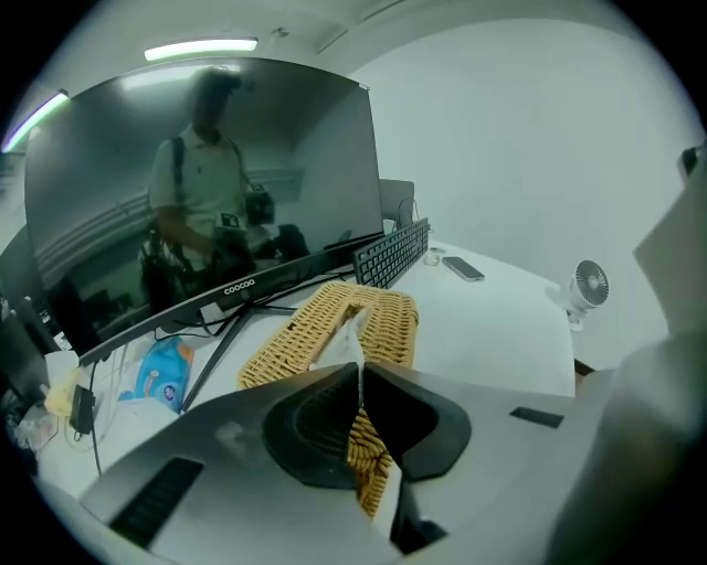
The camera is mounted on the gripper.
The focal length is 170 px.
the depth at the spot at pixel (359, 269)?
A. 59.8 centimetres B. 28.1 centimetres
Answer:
B
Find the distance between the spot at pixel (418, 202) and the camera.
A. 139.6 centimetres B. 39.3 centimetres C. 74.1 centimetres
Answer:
C
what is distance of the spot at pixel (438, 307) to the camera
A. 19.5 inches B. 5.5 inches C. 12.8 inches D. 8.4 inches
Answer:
C
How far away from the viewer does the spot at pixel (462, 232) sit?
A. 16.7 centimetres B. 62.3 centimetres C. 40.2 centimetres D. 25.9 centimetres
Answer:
B
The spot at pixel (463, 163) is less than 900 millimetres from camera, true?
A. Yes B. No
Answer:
A
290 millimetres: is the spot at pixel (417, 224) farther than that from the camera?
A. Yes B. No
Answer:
A
